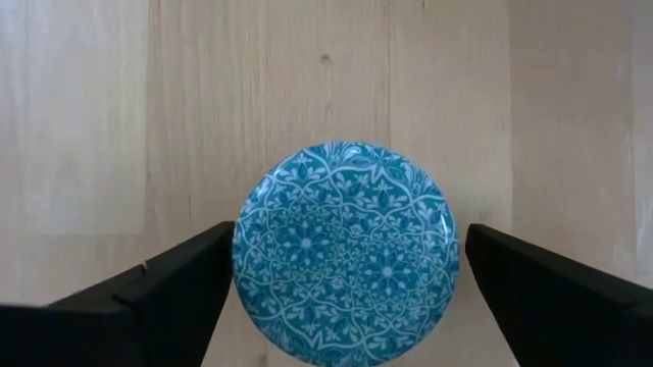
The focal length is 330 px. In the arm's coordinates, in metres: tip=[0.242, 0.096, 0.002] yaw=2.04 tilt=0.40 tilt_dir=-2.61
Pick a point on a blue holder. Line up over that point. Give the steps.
Blue holder: pixel (347, 253)
Going straight down, the gripper lands at: (357, 240)
Error right in the image ≈ -0.004 m
Error up in the image ≈ 0.000 m
Image right, in the arm's axes = (cos(yaw), sin(yaw)) = (cos(2.04), sin(2.04)) = (-0.452, 0.892)
Image up, in the arm's axes = (-sin(yaw), cos(yaw)) = (-0.892, -0.452)
Move = error right × image right + error up × image up = -0.004 × (-0.452, 0.892) + 0.000 × (-0.892, -0.452) = (0.002, -0.004) m
Target = tip + move = (0.242, 0.096) + (0.002, -0.004) = (0.244, 0.092) m
Distance to move = √(0.002² + (-0.004)²) = 0.004 m
Lined up before the move (within 0.02 m)? 0.004 < 0.02, so yes
